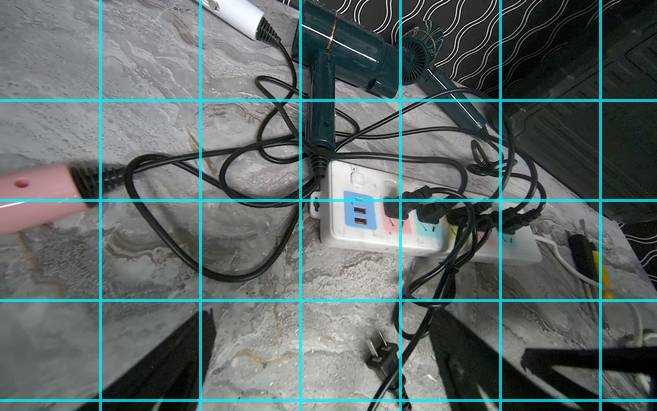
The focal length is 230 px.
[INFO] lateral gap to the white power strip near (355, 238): right by 28mm
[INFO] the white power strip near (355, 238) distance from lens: 206mm
